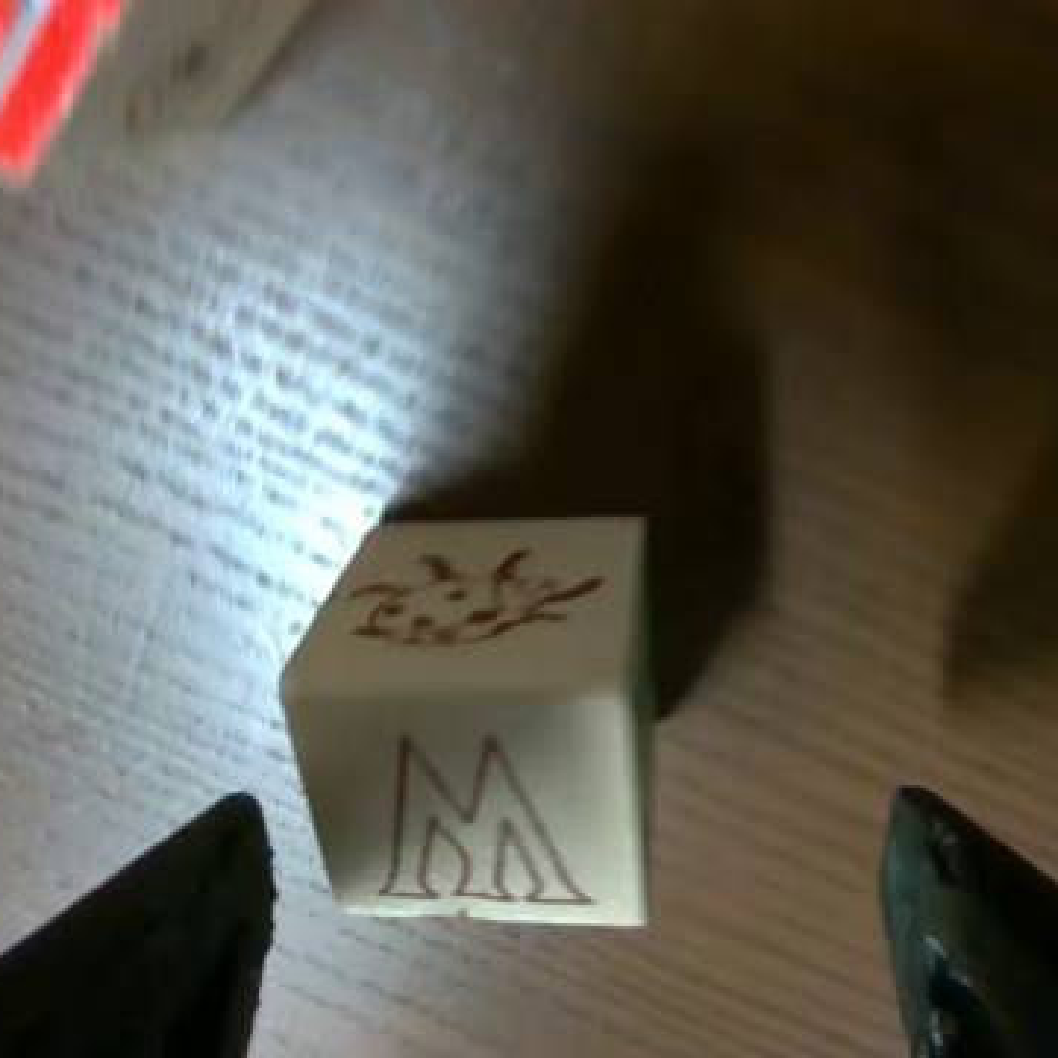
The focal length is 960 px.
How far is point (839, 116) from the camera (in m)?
0.084
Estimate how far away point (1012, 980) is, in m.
0.069
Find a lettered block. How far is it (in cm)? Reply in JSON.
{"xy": [465, 695], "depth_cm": 8.1}
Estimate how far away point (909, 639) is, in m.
0.107
